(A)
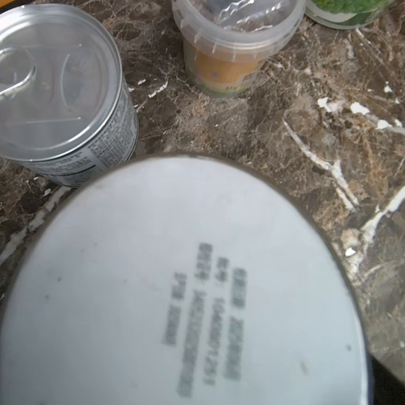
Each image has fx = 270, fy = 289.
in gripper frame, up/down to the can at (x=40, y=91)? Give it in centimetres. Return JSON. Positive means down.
{"down_cm": -6.2}
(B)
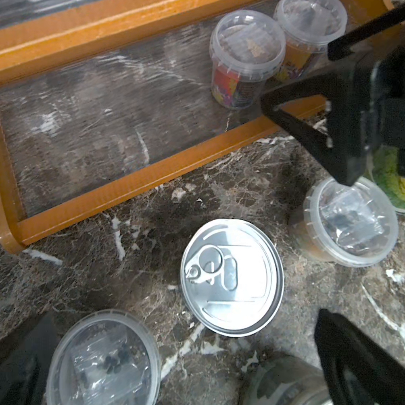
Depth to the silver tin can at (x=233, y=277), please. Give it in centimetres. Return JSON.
{"answer_cm": 19.7}
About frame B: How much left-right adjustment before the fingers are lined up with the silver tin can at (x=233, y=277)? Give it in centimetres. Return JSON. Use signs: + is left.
{"left_cm": -3.4}
